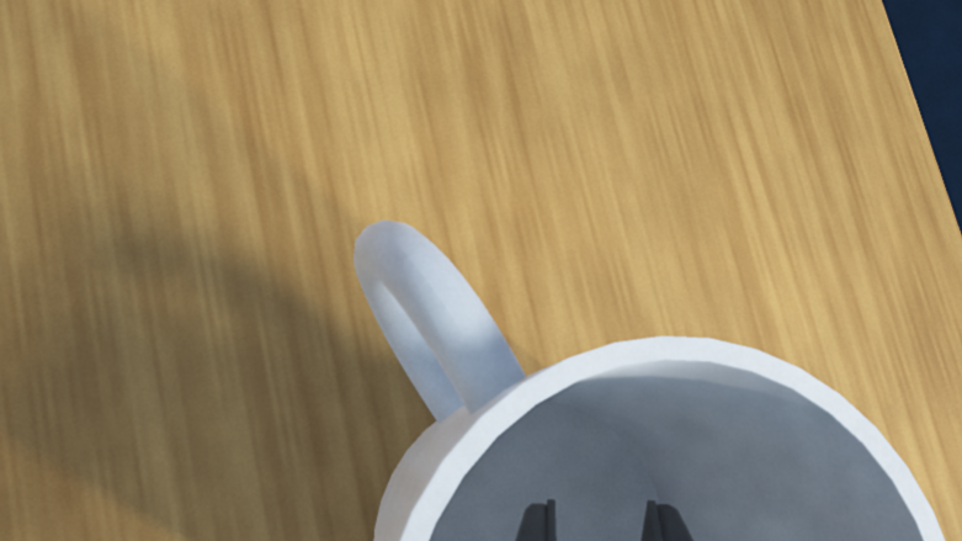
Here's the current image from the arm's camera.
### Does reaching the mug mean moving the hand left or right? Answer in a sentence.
Relative to the gripper, the mug is on the right.

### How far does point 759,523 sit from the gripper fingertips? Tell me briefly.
Straight-line range from the fingertips to point 759,523: 2.1 inches.

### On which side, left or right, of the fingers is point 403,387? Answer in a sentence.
The side of the gripper that point 403,387 is on is the left.

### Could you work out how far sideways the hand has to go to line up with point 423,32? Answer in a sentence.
Laterally, point 423,32 lies away from the gripper tips by 1.6 inches left.

